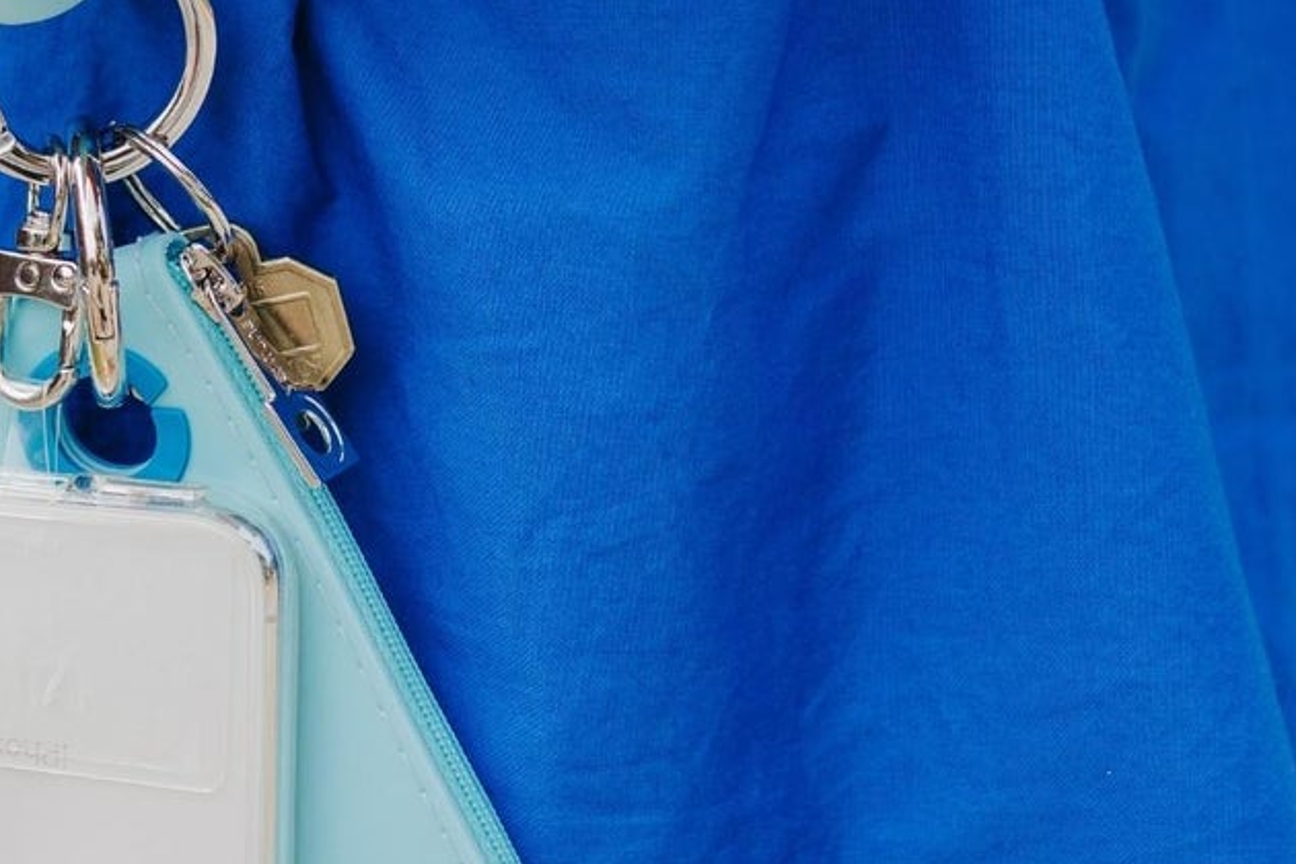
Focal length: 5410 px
Operator: The light blue silicone pouch is how far from the camera? Give it in centimeters.
Robot: Roughly 73.5 cm.
Operator: What's the distance to the silver carabiner clip seen at (60, 284) from the camera position? Give it in centimeters.
Robot: Roughly 73.4 cm.
Operator: Give me the depth of the silver split ring seen at (120, 145). Give it in centimeters.
Robot: Roughly 74.4 cm.
Operator: Estimate how far from the lens the spot at (468, 305) is. Give it in centimeters.
Robot: Roughly 74.0 cm.
Operator: In this picture, how far from the camera is the spot at (601, 126)? Give it in centimeters.
Robot: Roughly 73.5 cm.
